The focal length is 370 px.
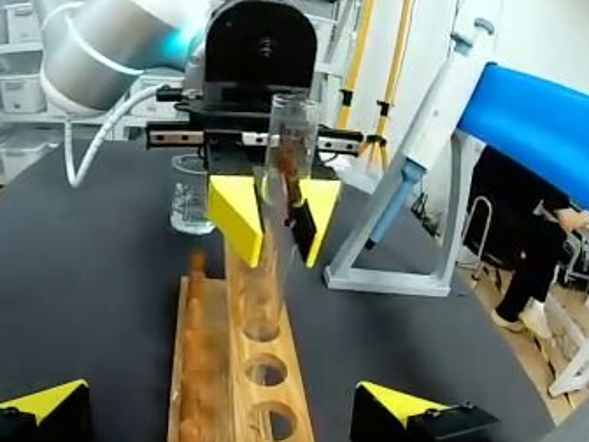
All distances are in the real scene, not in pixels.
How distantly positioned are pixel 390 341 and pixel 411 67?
2389mm

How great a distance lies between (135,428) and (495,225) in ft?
4.925

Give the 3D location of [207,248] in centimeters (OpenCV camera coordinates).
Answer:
(-9.9, 3.1, 41.4)

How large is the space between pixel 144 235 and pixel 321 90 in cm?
204.2

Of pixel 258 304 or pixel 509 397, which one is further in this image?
pixel 509 397

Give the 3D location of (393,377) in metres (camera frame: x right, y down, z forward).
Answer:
(0.092, 0.133, 0.297)

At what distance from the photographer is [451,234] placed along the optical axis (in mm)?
399

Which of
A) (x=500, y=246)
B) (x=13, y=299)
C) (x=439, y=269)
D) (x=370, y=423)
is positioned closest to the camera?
(x=370, y=423)

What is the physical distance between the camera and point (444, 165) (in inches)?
104.79

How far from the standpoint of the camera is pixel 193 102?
22.7cm

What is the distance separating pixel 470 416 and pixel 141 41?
1.180 ft

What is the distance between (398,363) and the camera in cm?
31.3

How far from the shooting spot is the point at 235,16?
0.646ft

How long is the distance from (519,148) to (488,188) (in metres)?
1.363

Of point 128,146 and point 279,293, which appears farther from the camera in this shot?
point 128,146

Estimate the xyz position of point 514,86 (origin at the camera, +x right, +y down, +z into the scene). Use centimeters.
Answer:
(17.2, -10.4, 23.3)

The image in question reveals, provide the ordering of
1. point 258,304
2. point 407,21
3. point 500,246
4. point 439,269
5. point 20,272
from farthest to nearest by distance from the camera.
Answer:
point 407,21 → point 500,246 → point 439,269 → point 20,272 → point 258,304

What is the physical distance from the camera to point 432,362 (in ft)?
1.060

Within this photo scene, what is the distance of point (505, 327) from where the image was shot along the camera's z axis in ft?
5.842

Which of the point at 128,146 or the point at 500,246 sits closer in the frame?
the point at 128,146

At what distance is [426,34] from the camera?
220.5cm

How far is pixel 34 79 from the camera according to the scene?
150.4 cm

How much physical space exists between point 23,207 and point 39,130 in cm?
204.3
